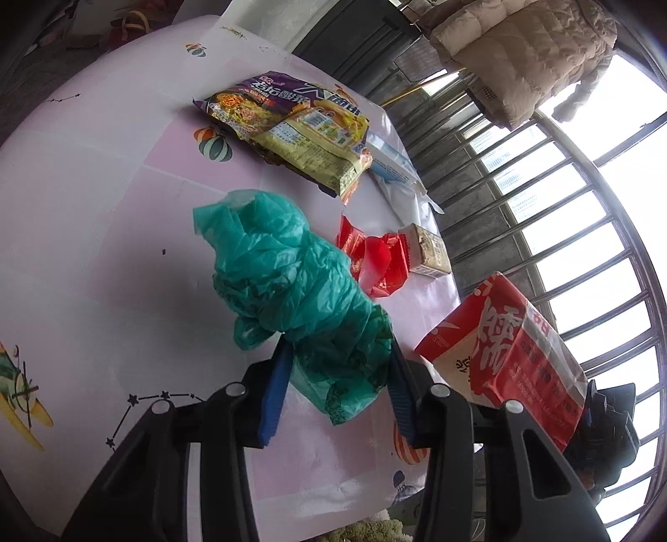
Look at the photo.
> What's the range from the camera to point (480, 125)?
Approx. 1.027 metres
> What distance is point (202, 197) from the camera at?
Approx. 0.154 metres
> point (186, 341) further than 0.2 metres from cam
No
> Which one is less deep in the scene, point (213, 264) or point (411, 190)?
Point (213, 264)
